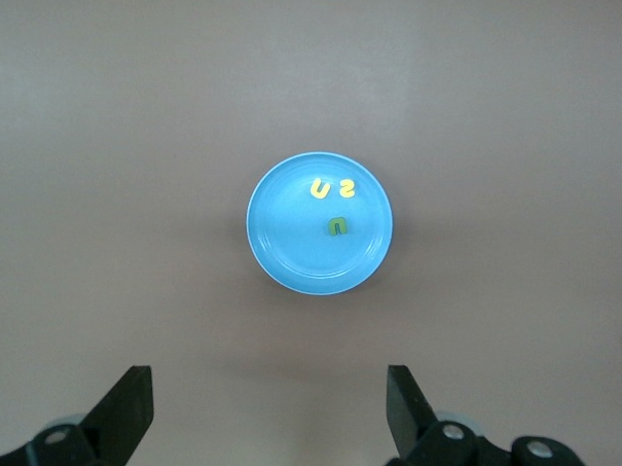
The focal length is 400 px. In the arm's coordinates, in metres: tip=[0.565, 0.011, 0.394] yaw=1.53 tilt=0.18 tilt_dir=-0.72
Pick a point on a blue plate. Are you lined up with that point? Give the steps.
Blue plate: pixel (319, 211)
Spot straight below the gripper: (321, 202)
Error right in the image ≈ -0.003 m
Error up in the image ≈ -0.013 m
Image right, in the arm's axes = (cos(yaw), sin(yaw)) = (cos(1.53), sin(1.53)) = (0.041, 0.999)
Image up, in the arm's axes = (-sin(yaw), cos(yaw)) = (-0.999, 0.041)
Move = error right * image right + error up * image up = -0.003 * (0.041, 0.999) + (-0.013) * (-0.999, 0.041) = (0.013, -0.004) m
Target = tip + move = (0.565, 0.011) + (0.013, -0.004) = (0.578, 0.007) m
Length of the move = sqrt(0.013^2 + (-0.004)^2) = 0.014 m
Lined up (within 0.02 m)? 0.014 < 0.02, so yes
